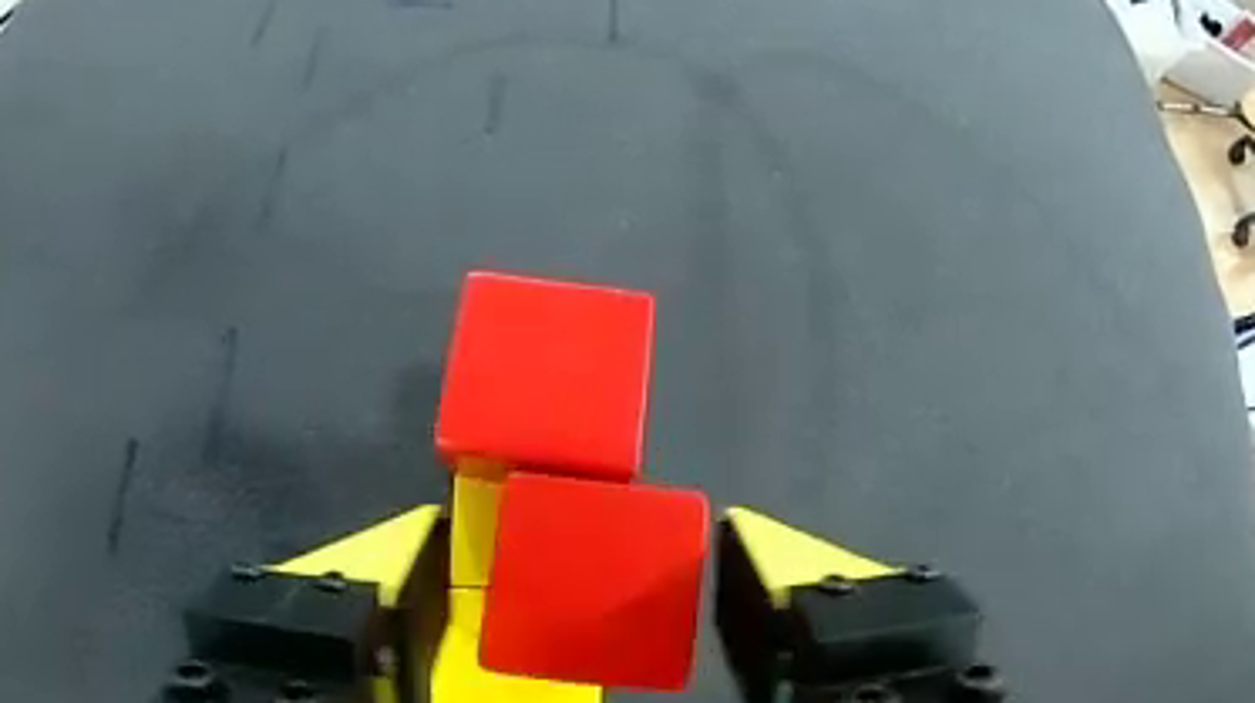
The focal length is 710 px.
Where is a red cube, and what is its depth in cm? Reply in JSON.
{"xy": [553, 354], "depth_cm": 11.1}
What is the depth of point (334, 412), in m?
0.22
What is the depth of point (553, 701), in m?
0.11
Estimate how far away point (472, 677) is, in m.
0.11
